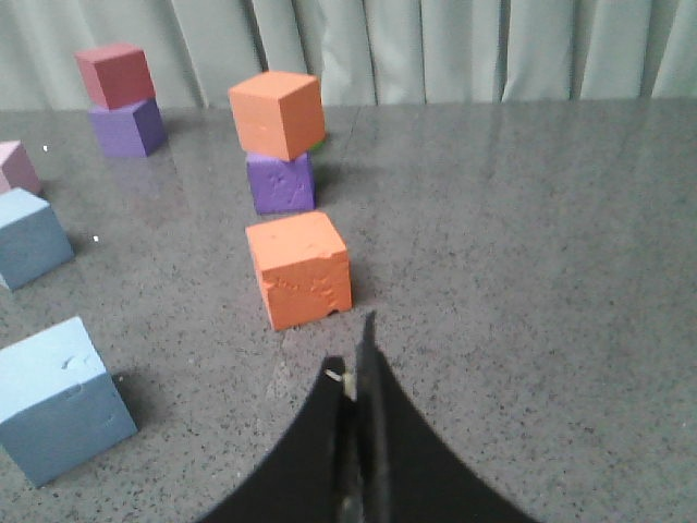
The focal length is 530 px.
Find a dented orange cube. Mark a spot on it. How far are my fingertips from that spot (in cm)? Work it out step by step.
Where the fingertips would meet: pixel (358, 396), depth ≈ 11.7 cm
Dented orange cube: pixel (298, 251), depth ≈ 38.0 cm
Forward = object depth - fingertip depth = 38.0 - 11.7 = 26.3 cm
Right of the fingertips ≈ -3.6 cm
Down from the fingertips ≈ -3.0 cm
Total distance = √(forward² + right² + down²) = √(26.3² + (-3.6)² + (-3.0)²) = 26.7 cm
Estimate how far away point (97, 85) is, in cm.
63.0
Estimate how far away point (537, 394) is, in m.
0.34
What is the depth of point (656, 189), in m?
0.52
